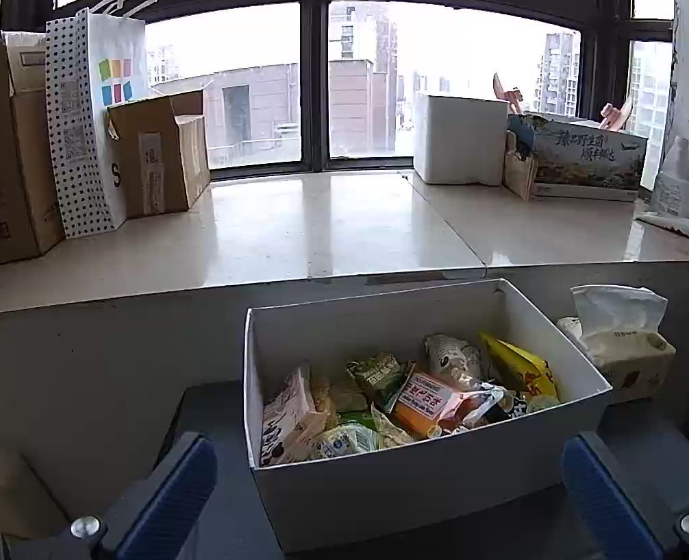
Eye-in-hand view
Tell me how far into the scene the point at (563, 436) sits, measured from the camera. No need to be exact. 0.30 meters.
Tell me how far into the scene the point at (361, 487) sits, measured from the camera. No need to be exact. 0.27 meters.
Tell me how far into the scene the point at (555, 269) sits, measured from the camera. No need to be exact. 0.48 meters.
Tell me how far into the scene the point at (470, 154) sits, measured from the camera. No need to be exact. 0.79 meters.
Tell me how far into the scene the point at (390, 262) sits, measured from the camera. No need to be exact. 0.49 meters.
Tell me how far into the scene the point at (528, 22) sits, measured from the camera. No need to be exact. 0.85 meters.
